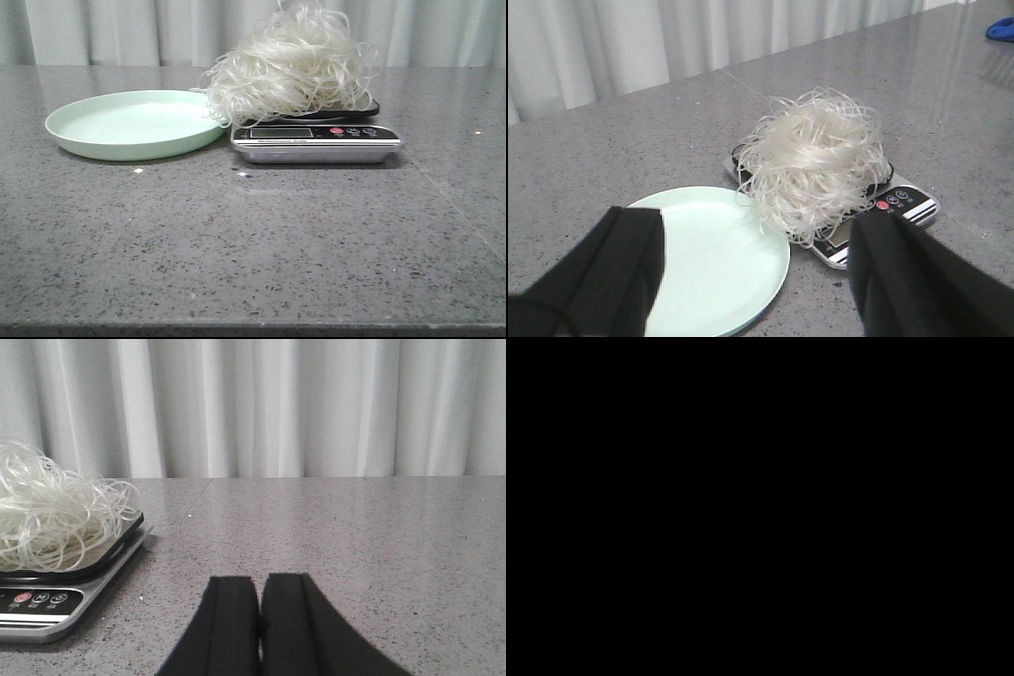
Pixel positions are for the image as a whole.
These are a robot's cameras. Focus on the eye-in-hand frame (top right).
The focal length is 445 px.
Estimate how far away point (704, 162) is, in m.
0.551
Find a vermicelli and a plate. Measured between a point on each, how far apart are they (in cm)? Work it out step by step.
Vermicelli: at (816, 157), depth ≈ 40.1 cm
Plate: at (707, 276), depth ≈ 39.4 cm
Gap in the image plane ≈ 14.2 cm
Depth gap = 40.1 − 39.4 = 0.7 cm
Straight-line distance = √(gap in the image plane² + depth gap²) = √(14.2² + 0.7²) = 14.2 cm
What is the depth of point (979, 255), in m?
0.418
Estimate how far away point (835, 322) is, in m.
0.358
